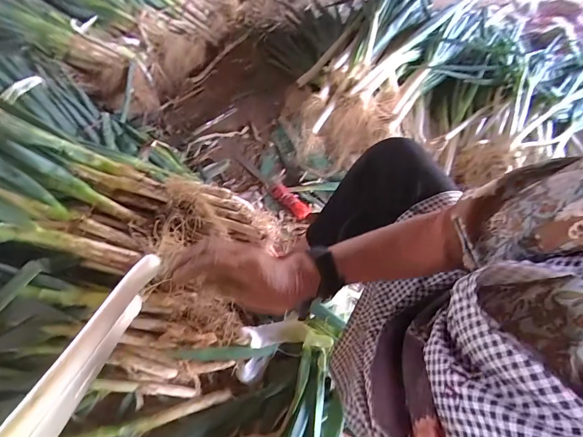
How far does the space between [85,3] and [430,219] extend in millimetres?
1539

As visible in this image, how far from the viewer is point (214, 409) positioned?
0.706m

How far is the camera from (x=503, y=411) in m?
0.248

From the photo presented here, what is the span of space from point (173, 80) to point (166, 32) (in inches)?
7.40

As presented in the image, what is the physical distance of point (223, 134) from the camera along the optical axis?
1.253 meters

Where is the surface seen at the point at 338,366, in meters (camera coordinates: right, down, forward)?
(0.078, 0.253, 0.572)

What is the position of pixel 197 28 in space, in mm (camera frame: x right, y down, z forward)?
(-488, -973, 1641)

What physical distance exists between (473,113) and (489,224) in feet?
3.531

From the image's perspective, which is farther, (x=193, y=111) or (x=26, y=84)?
(x=193, y=111)

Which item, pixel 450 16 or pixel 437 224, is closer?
pixel 437 224

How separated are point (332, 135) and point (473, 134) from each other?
1.679 feet

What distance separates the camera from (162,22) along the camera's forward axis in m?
1.501

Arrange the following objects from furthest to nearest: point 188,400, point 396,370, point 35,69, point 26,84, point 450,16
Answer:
1. point 450,16
2. point 35,69
3. point 26,84
4. point 188,400
5. point 396,370

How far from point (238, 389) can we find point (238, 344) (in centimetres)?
9.9

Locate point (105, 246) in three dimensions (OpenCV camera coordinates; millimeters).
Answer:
(-377, 57, 629)

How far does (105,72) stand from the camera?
1065 mm

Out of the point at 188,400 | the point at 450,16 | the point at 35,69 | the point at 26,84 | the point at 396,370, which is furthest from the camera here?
the point at 450,16

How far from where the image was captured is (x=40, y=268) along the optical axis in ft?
1.896

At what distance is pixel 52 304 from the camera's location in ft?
1.908

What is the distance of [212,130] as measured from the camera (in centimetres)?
125.1

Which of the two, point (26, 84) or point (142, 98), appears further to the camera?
point (142, 98)

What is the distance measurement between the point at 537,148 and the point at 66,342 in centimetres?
146.5

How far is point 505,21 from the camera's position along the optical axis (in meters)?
2.131
